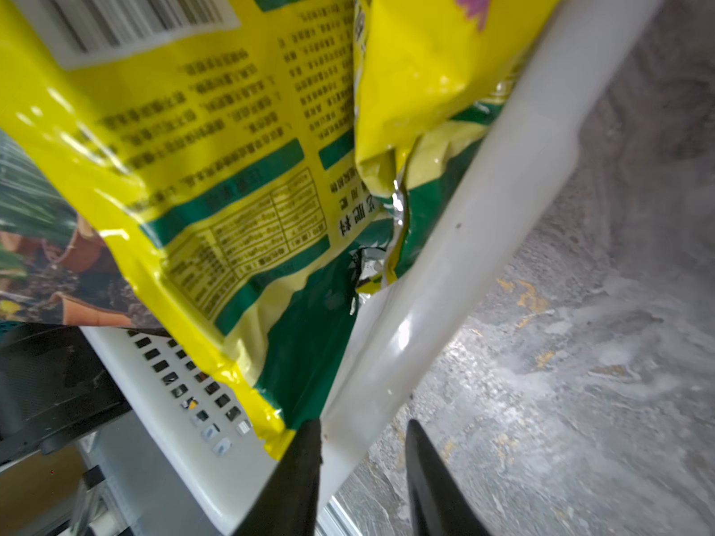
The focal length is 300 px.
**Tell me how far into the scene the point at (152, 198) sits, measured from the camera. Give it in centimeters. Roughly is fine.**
It's 6 centimeters away.

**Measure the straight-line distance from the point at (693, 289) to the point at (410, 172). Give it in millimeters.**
My estimate is 136 millimeters.

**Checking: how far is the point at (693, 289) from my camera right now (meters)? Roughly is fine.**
Around 0.12 meters.

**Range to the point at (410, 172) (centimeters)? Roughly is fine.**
Approximately 8 centimeters.

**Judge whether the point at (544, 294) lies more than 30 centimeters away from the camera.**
No.

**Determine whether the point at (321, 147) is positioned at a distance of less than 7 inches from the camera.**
Yes.

